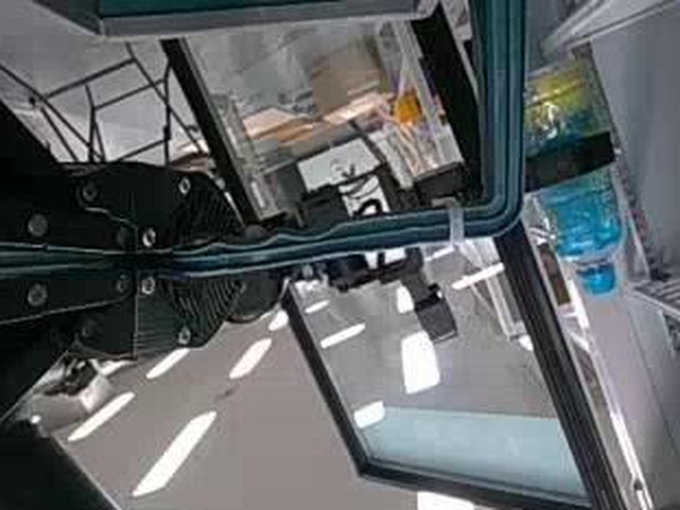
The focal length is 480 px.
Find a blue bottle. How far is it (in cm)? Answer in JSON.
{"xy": [576, 202], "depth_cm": 40.4}
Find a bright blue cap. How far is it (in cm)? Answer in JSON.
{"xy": [598, 276], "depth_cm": 43.5}
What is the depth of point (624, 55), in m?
0.505
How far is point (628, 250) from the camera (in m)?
0.545
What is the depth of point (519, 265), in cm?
56.4
